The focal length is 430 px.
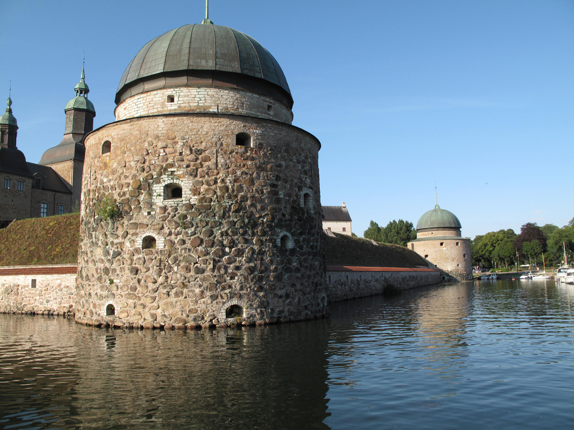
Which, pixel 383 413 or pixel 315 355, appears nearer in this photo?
pixel 383 413

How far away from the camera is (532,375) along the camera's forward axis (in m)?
7.75

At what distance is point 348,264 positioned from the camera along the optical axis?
28.9 meters

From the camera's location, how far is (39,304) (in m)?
17.6

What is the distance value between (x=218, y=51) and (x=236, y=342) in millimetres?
9943

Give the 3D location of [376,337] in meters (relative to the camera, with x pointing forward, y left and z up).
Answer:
(12.01, -2.48, -3.41)

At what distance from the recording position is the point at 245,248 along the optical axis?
43.7 ft

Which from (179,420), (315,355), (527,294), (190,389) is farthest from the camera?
(527,294)

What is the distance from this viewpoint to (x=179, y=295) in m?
12.8

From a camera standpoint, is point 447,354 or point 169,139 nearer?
point 447,354

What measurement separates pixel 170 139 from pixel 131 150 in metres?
1.38

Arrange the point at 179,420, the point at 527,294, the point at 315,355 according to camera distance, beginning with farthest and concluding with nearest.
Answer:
the point at 527,294
the point at 315,355
the point at 179,420

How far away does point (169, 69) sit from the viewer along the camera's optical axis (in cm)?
1475

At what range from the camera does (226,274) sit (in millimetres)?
12992

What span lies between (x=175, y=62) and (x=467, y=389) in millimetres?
13122

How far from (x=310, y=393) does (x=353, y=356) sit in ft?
9.50

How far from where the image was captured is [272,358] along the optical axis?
9.11 metres

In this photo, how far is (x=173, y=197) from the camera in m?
13.7

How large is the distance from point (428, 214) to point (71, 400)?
55279 mm

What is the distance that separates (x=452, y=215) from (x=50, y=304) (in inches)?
1964

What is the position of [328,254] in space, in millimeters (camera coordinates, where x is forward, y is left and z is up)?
(28203, -2744, -2613)

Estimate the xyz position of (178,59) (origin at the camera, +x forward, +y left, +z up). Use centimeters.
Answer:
(1481, 372, 534)

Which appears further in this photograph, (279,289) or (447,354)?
(279,289)
